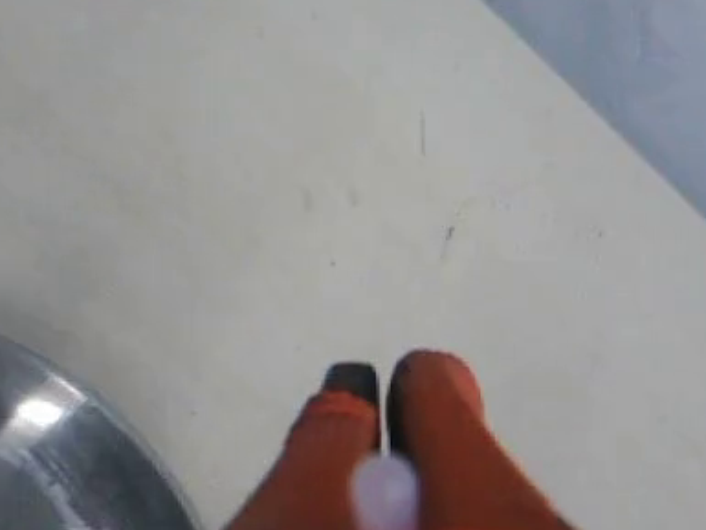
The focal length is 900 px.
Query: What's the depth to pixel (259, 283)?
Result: 37.8 cm
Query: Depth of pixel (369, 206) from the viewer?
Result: 43.2 cm
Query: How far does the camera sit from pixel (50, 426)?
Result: 30.0 cm
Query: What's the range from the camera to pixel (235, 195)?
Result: 38.9 cm
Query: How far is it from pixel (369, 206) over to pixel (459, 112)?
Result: 10.4 cm
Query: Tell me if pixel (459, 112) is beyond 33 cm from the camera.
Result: yes
